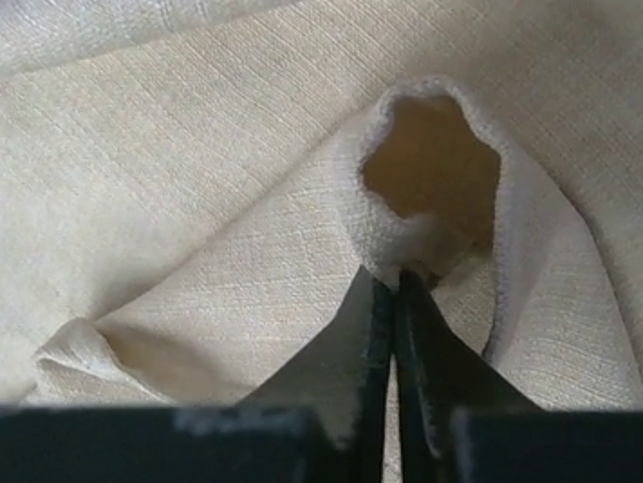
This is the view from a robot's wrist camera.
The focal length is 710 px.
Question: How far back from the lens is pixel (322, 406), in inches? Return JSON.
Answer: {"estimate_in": 3.2}

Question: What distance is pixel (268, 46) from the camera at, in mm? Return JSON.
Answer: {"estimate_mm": 160}

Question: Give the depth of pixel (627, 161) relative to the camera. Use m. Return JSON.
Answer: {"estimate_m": 0.128}

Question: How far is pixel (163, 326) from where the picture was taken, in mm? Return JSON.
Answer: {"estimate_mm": 207}

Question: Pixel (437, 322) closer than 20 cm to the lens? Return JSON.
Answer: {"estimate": true}

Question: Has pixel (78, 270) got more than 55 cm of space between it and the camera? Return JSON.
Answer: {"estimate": false}

